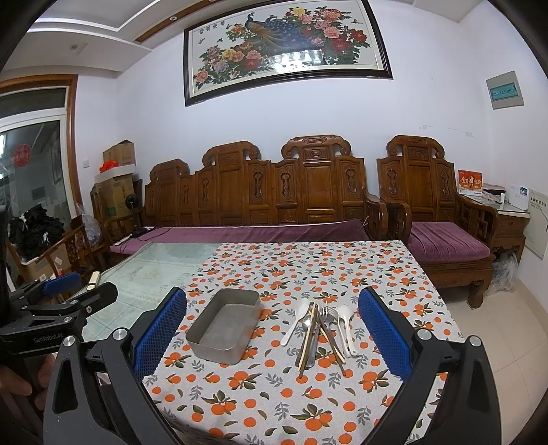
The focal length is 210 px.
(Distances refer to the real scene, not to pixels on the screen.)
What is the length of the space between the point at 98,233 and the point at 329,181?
6.959ft

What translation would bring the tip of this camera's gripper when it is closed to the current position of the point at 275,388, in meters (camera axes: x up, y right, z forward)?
(-0.250, 0.004, 0.180)

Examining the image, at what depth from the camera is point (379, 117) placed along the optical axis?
1276mm

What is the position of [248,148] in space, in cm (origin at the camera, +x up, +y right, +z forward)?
(66.3, -19.6, 158.7)

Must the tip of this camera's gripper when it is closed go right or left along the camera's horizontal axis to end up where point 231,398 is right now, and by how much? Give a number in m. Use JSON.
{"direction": "left", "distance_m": 0.075}

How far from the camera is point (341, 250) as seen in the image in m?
0.82

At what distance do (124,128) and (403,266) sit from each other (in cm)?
291.8

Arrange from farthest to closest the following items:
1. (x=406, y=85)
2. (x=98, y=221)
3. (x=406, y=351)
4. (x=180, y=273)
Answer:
(x=98, y=221) > (x=406, y=85) > (x=180, y=273) > (x=406, y=351)

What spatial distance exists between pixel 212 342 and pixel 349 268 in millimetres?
495

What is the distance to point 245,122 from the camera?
1555 mm

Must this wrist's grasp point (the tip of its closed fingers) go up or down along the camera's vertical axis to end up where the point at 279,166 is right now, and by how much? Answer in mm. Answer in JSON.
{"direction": "up", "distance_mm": 527}

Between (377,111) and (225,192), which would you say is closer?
(377,111)

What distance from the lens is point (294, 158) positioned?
1525mm

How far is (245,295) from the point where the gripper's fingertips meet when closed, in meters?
0.45

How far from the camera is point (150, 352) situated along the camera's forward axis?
0.07m

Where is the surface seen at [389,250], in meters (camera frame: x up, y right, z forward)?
(-0.077, 0.470, 0.759)

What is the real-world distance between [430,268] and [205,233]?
150.2 cm

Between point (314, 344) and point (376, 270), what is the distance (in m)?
0.37

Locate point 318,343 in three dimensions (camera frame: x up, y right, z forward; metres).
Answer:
(-0.243, 0.099, 0.404)

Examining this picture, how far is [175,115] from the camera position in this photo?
1.67 metres

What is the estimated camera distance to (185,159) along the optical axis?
5.879 feet

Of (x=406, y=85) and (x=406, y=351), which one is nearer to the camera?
(x=406, y=351)

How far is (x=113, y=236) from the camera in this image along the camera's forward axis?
1543 mm

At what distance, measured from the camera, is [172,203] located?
1861 mm

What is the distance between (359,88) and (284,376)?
1.76 meters

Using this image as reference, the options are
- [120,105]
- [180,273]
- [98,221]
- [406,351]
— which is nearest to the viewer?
[406,351]
